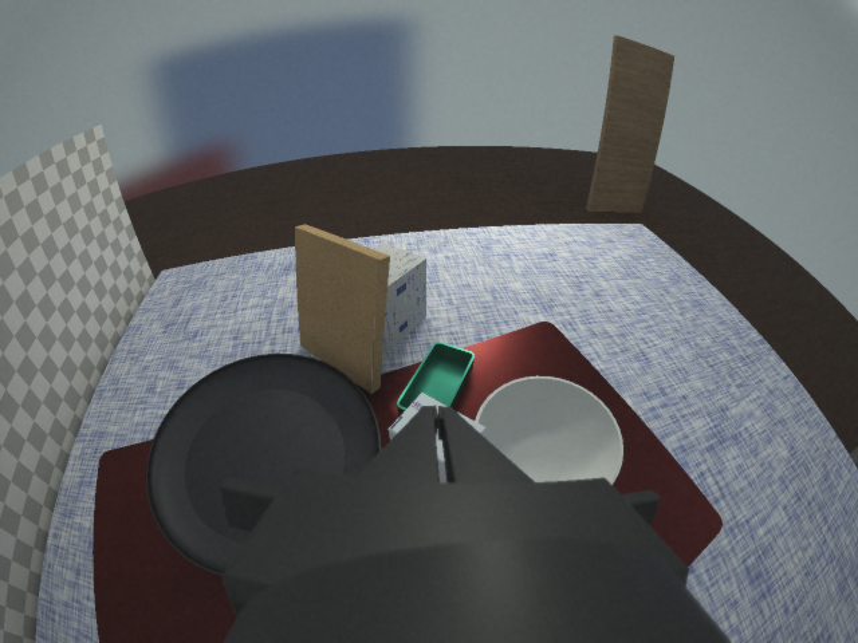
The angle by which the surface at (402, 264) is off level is 1 degree.
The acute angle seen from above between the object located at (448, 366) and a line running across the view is 66 degrees.
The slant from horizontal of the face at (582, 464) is 37 degrees.
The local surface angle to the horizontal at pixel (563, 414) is 49 degrees.
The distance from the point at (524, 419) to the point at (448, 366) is 11 centimetres.
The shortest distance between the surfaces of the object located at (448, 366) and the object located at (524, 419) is 4 centimetres.
